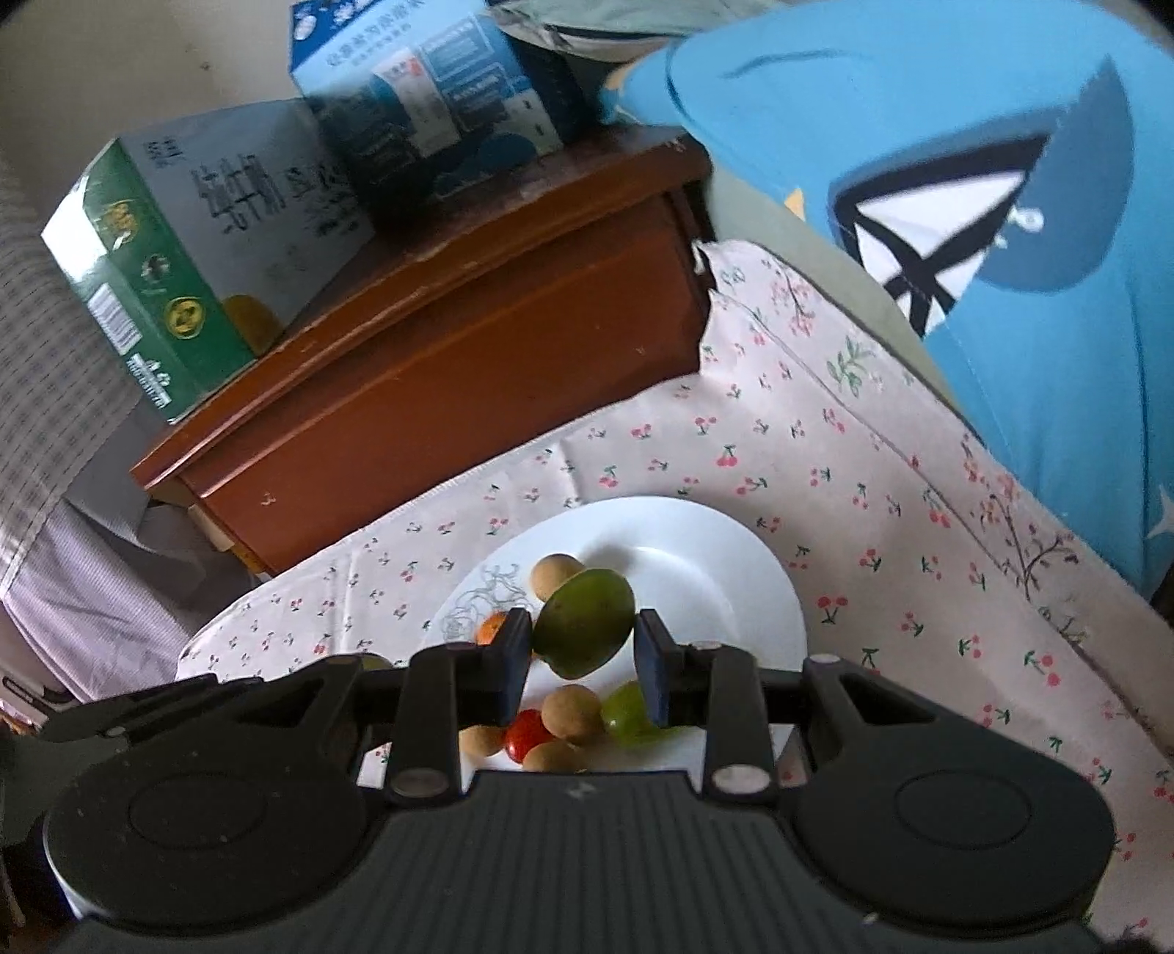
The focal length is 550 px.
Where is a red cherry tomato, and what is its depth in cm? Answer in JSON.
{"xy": [527, 730], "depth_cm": 22.8}
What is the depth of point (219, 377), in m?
0.315
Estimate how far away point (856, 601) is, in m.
0.225
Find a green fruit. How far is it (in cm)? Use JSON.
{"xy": [585, 621], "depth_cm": 14.1}
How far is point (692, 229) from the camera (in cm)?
32.8
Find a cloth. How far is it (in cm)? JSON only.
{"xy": [927, 571], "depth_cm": 20.6}
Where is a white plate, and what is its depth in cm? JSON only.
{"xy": [690, 564], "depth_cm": 27.2}
